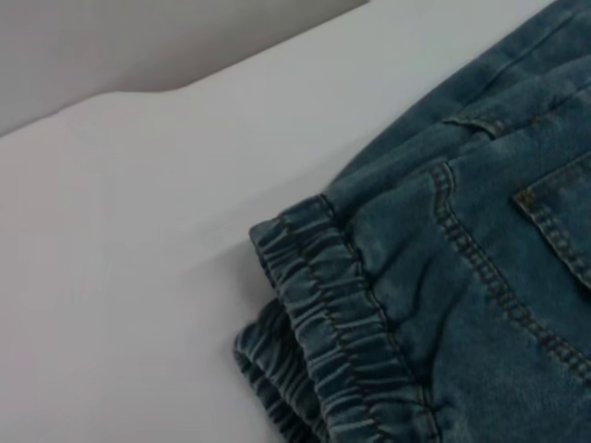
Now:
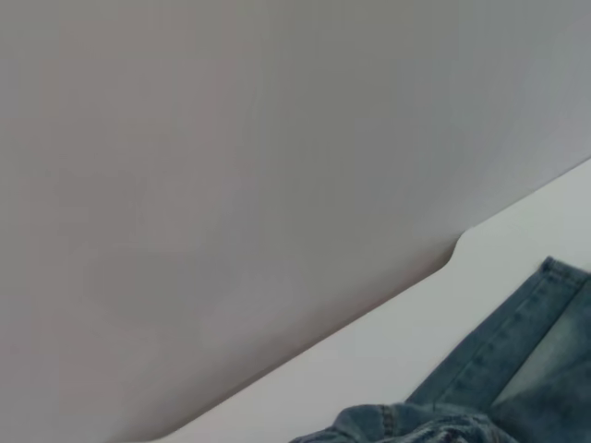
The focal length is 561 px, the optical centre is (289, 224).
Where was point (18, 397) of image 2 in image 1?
out of view
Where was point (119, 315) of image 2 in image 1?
out of view
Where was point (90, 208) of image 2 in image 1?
out of view
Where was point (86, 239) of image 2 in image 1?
out of view
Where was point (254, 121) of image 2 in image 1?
out of view
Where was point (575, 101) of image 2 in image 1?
out of view
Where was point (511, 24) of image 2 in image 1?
out of view
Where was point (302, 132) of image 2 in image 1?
out of view
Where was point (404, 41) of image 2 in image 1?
out of view
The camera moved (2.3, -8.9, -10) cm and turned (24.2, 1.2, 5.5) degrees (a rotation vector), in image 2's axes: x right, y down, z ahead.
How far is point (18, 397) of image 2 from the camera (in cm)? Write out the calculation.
Match in image 1: out of view, so can't triangulate
Depth by eye ≈ 39.8 cm
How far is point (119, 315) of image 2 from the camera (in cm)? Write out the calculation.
Match in image 1: out of view, so can't triangulate
Depth by eye ≈ 41.0 cm
